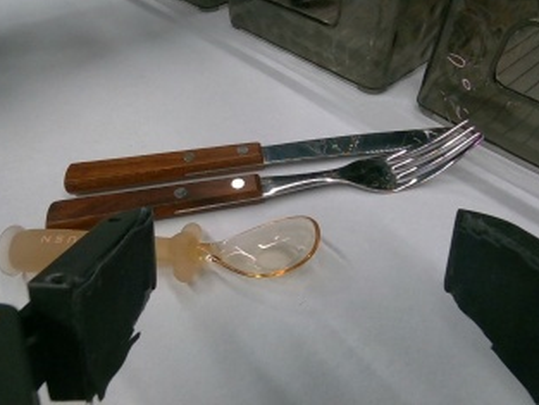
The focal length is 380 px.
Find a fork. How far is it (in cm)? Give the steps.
Position in the image: (381, 174)
Endpoints: (66, 227), (467, 150)
Size in the image = √((467 − 66)² + (227 − 150)²) = 408 px
Actual size ≈ 18.1 cm
Distance from the camera = focal length × actual size ÷ size in the image = 380 × 18.1 ÷ 408 = 16.9 cm
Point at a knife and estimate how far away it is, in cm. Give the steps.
Position in the image: (157, 168)
Endpoints: (63, 179), (435, 136)
Size in the image = √((435 − 63)² + (179 − 136)²) = 374 px
Actual size ≈ 18.7 cm
Distance from the camera = focal length × actual size ÷ size in the image = 380 × 18.7 ÷ 374 = 19.0 cm
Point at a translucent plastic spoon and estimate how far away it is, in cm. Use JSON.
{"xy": [264, 252], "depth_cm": 15.6}
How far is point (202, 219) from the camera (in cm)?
17.2
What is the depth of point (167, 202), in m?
0.17
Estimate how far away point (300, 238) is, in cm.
16.0
